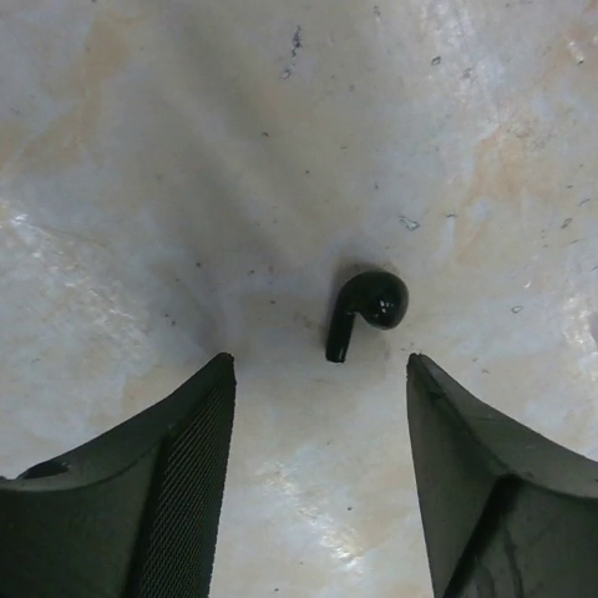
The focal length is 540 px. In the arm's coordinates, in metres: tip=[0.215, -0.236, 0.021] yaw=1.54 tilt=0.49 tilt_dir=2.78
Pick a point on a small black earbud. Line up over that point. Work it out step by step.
Small black earbud: at (373, 295)
Where the gripper would land: (315, 352)
Error right in the picture: about 0.014 m
Error up in the picture: about 0.019 m
Picture right, in the arm's axes = (cos(yaw), sin(yaw)) = (cos(1.54), sin(1.54)) = (0.031, 1.000)
Picture up, in the arm's axes = (-sin(yaw), cos(yaw)) = (-1.000, 0.031)
Move = error right * picture right + error up * picture up = 0.014 * (0.031, 1.000) + 0.019 * (-1.000, 0.031) = (-0.019, 0.015) m
New position = tip + move = (0.215, -0.236) + (-0.019, 0.015) = (0.196, -0.221) m
Length of the move = sqrt((-0.019)^2 + 0.015^2) = 0.024 m
Already lined up (within 0.02 m)? 0.024 >= 0.02, so no
